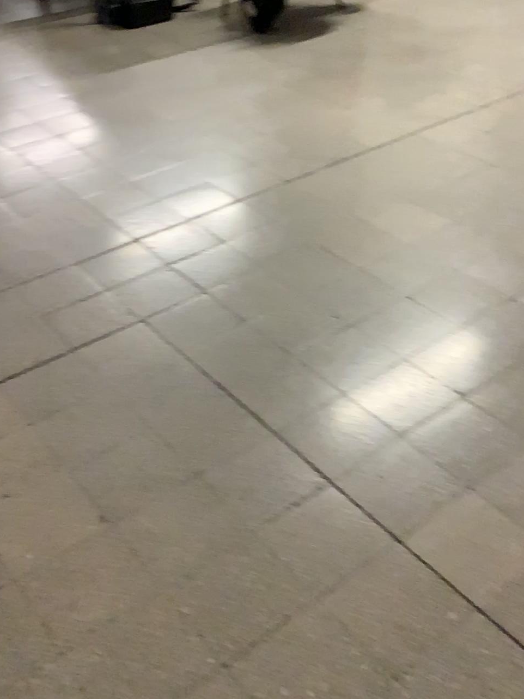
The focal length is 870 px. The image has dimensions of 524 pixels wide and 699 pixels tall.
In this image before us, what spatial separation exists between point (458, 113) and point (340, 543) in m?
2.22

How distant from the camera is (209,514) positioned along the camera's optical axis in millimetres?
1766

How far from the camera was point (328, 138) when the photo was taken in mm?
3250

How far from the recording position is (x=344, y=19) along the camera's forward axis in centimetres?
455

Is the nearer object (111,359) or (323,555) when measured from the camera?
(323,555)

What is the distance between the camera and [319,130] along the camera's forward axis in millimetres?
3318

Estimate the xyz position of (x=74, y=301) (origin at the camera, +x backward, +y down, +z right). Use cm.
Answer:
(-245, -13, -52)

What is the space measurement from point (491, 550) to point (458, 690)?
295mm

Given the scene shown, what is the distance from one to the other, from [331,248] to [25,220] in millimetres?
1038

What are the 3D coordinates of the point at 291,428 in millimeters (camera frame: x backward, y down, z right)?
(-1948, 175, 65)

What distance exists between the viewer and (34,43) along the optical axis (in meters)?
4.54

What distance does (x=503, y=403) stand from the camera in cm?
195

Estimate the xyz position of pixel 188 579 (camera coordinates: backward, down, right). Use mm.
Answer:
(-1640, 420, -133)

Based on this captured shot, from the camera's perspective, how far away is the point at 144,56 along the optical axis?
4237 millimetres

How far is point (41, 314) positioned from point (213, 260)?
51 cm

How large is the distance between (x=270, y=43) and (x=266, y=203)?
177cm

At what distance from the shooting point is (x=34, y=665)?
5.01ft

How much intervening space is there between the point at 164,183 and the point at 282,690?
1.97m

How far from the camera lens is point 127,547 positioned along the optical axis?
172 centimetres

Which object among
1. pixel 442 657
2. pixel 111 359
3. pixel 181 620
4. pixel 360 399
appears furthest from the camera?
pixel 111 359

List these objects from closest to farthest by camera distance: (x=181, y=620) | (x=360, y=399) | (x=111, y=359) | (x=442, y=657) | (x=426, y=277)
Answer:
(x=442, y=657)
(x=181, y=620)
(x=360, y=399)
(x=111, y=359)
(x=426, y=277)

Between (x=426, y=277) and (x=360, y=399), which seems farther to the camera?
(x=426, y=277)
